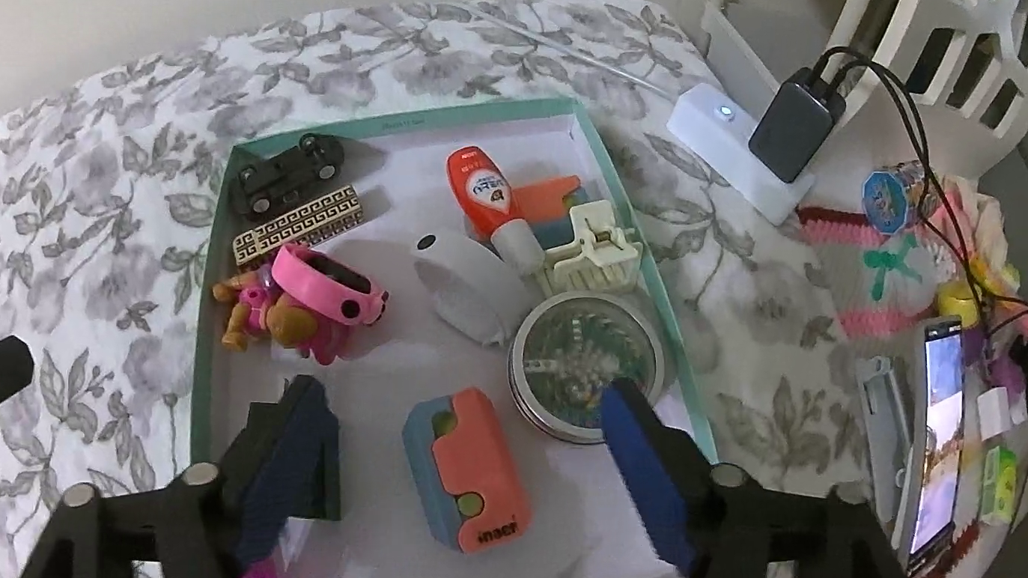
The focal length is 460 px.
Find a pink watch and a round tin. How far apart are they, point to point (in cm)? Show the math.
Pink watch: pixel (325, 289), depth ≈ 19.0 cm
Round tin: pixel (587, 360), depth ≈ 19.4 cm
Offset in the image plane ≈ 11.7 cm
Depth offset = 19.4 - 19.0 = 0.4 cm
Total distance = √(offset in the image plane² + depth offset²) = √(11.7² + 0.4²) = 11.7 cm
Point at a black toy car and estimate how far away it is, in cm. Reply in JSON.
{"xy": [287, 173], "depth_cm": 25.5}
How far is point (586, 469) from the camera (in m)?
0.190
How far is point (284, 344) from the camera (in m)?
0.190
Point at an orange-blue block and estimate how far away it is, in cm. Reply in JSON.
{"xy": [471, 469], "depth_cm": 17.4}
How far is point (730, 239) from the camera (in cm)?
25.5
